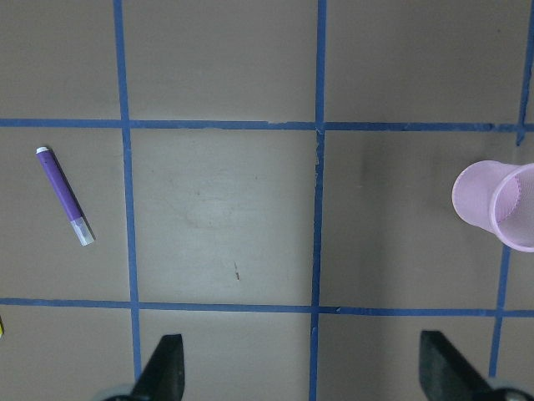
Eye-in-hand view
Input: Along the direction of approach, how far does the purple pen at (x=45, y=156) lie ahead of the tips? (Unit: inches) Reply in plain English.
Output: In the pointing direction, the distance still to close between the jaws and the purple pen at (x=45, y=156) is 12.8 in.
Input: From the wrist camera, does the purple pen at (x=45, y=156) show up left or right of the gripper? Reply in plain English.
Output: The side of the gripper that the purple pen at (x=45, y=156) is on is the left.
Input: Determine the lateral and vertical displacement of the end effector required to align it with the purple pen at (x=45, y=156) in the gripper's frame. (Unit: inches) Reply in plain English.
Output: The in-plane displacement from the gripper axis to the purple pen at (x=45, y=156) amounts to 11.5 in to the left and 3.0 in up.
